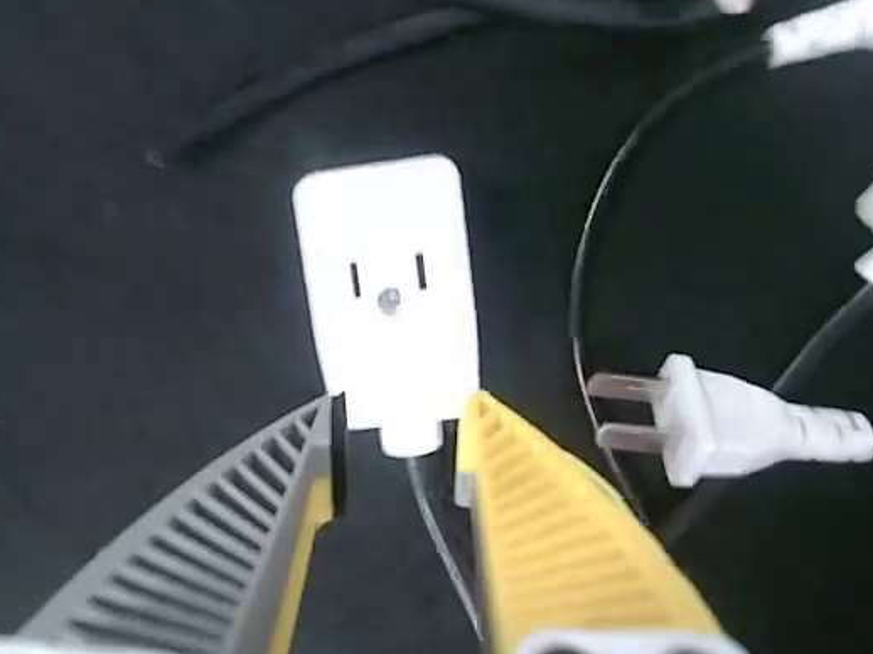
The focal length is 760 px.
[request] longest dimension the grounded socket located at [385, 275]
Use m. Leave out the unit.
[reply] 0.06
[request] Could you work out the distance between the grounded socket located at [385, 275] and the spare plug located at [717, 423]? Use m. Leave out the unit.
[reply] 0.07
[request] Work out how far the grounded socket located at [385, 275] is from the camera's viewpoint. Use m. Leave out the unit.
[reply] 0.14
[request] Confirm or deny: the grounded socket located at [385, 275] is wider than 0.058 meters.
[reply] no
